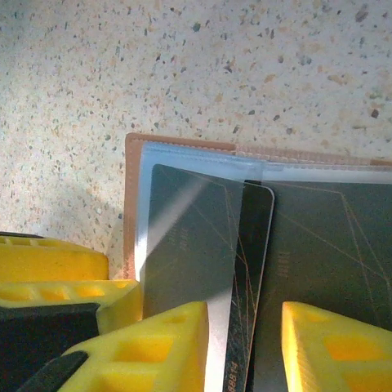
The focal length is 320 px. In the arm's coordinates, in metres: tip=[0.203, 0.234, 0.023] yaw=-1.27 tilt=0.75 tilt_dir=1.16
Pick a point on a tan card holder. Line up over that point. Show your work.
Tan card holder: pixel (129, 196)
Going straight down, the gripper lands at: (263, 308)
Error right in the picture ≈ -0.075 m
Error up in the picture ≈ 0.037 m
Picture right, in the arm's axes = (cos(yaw), sin(yaw)) = (cos(-1.27), sin(-1.27)) = (0.296, -0.955)
Picture up, in the arm's axes = (-sin(yaw), cos(yaw)) = (0.955, 0.296)
Move = error right · picture right + error up · picture up = -0.075 · (0.296, -0.955) + 0.037 · (0.955, 0.296) = (0.013, 0.083) m
Target = tip + move = (0.203, 0.234) + (0.013, 0.083) = (0.216, 0.317) m
Length of the move = √(0.013² + 0.083²) = 0.084 m
Lined up to begin with (within 0.02 m)? 0.084 ≥ 0.02, so no
